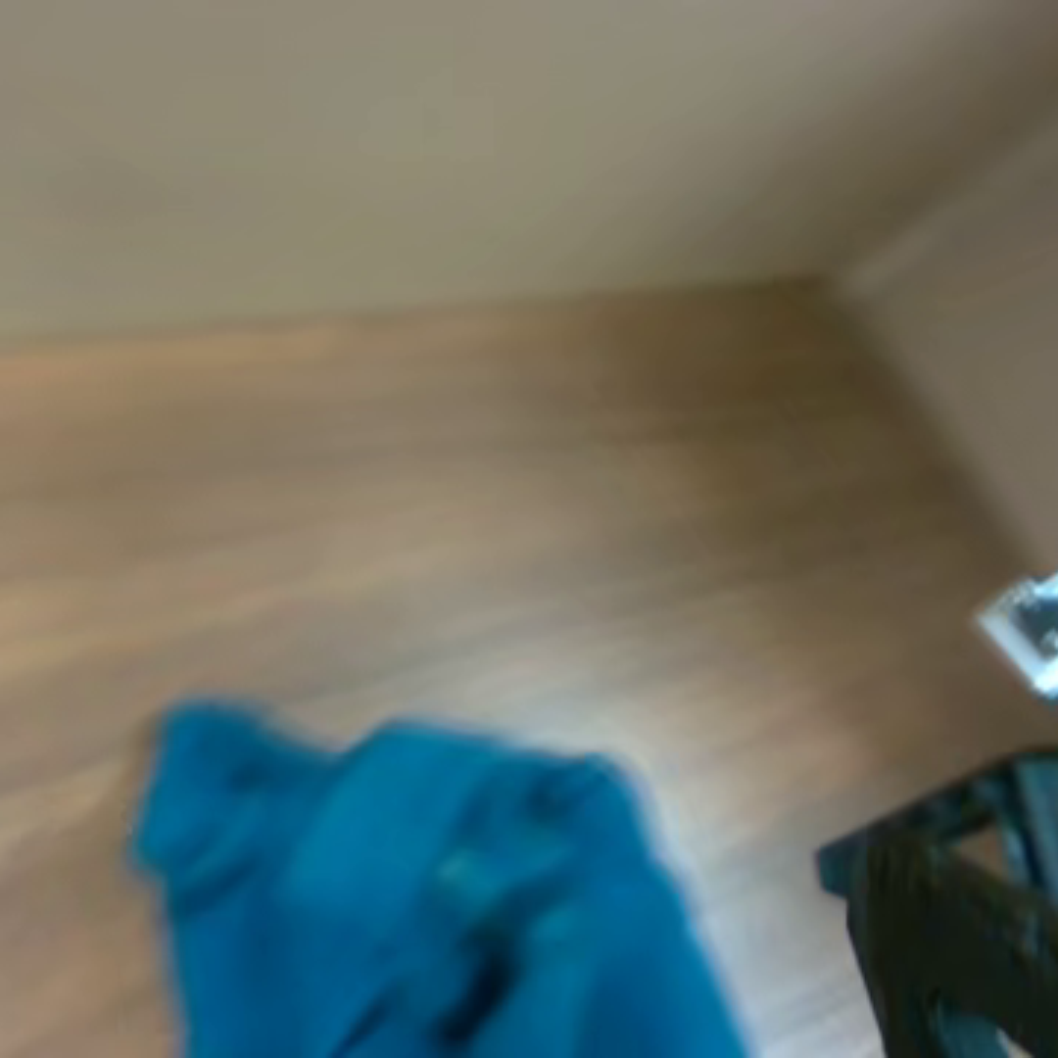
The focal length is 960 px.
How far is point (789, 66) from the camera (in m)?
0.555
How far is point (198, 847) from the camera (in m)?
0.404
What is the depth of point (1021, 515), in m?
0.819
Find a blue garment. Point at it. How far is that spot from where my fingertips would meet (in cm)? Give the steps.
Where the fingertips would meet: at (389, 868), depth ≈ 9.5 cm
Blue garment: at (427, 909), depth ≈ 40.1 cm
Ahead = object depth − fingertip depth = 40.1 − 9.5 = 30.6 cm
Right of the fingertips ≈ 1.3 cm
Down from the fingertips ≈ 12.6 cm
Straight-line distance = √(ahead² + right² + down²) = √(30.6² + 1.3² + 12.6²) = 33.1 cm
